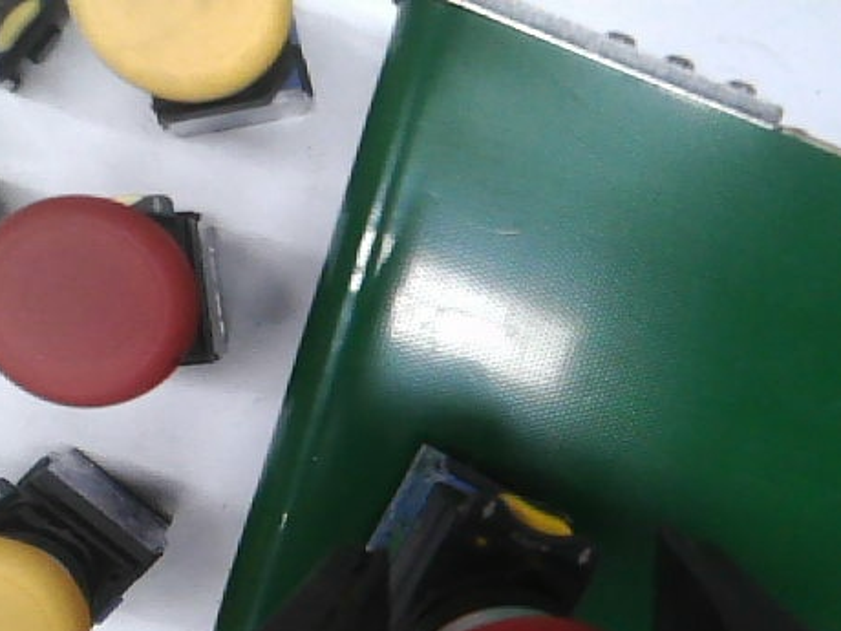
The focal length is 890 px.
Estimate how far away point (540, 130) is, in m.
0.178
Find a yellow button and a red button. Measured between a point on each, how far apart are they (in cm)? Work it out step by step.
Yellow button: at (10, 611), depth ≈ 16.4 cm
Red button: at (83, 284), depth ≈ 16.1 cm
Offset across the image ≈ 6.1 cm
Depth offset = 16.4 - 16.1 = 0.3 cm
Distance = sqrt(offset across the image^2 + depth offset^2) = sqrt(6.1^2 + 0.3^2) = 6.1 cm
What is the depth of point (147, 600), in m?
0.242
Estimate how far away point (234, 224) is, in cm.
23.4
